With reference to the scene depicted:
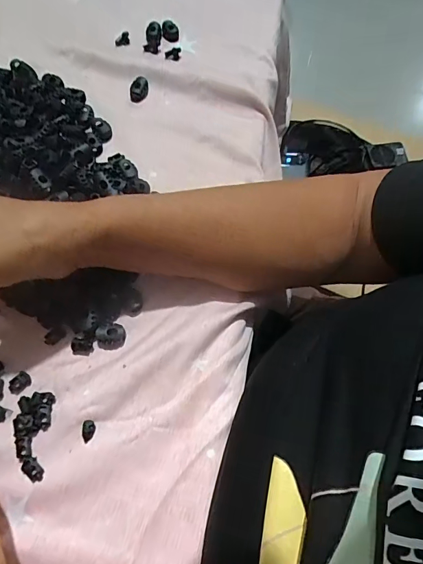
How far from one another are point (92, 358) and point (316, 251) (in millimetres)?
190

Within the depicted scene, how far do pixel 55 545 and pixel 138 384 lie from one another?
11.3cm

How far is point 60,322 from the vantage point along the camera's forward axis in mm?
322

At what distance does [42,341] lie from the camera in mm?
319

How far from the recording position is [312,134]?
0.673m

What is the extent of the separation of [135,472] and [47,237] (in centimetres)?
17.1

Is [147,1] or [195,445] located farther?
[147,1]

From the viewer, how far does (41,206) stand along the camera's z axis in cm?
26.8

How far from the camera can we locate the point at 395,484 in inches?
6.35

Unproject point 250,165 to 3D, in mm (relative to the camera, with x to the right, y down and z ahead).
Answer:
(37, -110, 382)

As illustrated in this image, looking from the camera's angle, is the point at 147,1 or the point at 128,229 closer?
the point at 128,229

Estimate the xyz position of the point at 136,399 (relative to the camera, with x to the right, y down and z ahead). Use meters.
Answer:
(-0.055, 0.087, 0.298)

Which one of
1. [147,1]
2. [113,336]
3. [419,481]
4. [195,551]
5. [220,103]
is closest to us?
[419,481]

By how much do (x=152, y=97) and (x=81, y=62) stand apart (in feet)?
0.295

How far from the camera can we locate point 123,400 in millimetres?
298

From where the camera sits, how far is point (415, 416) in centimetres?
16.8

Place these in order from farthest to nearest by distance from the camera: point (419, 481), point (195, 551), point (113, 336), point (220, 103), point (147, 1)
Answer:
point (147, 1), point (220, 103), point (113, 336), point (195, 551), point (419, 481)

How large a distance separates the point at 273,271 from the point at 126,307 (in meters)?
0.123

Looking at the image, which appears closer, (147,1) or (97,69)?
(97,69)

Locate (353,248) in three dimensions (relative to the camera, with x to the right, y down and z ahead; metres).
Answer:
(0.106, -0.025, 0.302)

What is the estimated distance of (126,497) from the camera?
27.8cm

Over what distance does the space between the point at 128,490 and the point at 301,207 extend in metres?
0.239

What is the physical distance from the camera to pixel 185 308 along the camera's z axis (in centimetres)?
32.9
